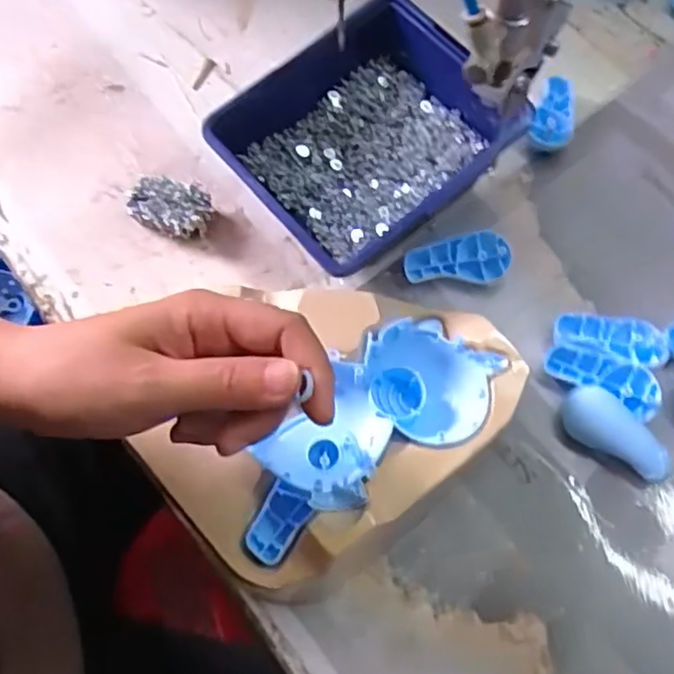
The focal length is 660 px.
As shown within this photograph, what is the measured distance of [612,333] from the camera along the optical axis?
40.3 cm

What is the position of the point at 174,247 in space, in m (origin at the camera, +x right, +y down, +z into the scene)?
(-0.107, -0.062, 0.447)

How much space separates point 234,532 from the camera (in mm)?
343

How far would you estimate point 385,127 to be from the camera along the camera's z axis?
17.60 inches

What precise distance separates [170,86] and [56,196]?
121 mm

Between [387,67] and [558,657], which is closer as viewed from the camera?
[558,657]

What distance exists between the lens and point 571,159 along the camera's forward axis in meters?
0.464

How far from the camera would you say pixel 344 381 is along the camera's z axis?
14.48 inches

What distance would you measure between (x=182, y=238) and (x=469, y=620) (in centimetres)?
28.9

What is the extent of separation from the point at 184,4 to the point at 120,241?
0.754ft

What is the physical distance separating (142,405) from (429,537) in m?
0.189

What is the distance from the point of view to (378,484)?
33.4 centimetres

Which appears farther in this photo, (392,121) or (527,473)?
(392,121)

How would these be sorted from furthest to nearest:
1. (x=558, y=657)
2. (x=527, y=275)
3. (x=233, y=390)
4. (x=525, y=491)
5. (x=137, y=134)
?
(x=137, y=134) > (x=527, y=275) > (x=525, y=491) > (x=558, y=657) > (x=233, y=390)

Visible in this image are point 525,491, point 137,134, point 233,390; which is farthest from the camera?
point 137,134

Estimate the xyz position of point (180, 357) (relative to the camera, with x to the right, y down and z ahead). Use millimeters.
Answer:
(-62, 7, 275)

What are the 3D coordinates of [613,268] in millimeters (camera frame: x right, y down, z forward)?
(187, -47, 427)

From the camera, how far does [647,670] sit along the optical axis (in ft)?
1.144

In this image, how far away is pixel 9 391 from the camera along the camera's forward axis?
0.901 feet

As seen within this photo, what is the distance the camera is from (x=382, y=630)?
0.355m

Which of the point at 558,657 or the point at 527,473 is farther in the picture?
the point at 527,473

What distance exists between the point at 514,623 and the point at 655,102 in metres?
0.393

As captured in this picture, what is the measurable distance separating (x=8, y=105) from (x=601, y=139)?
17.13 inches
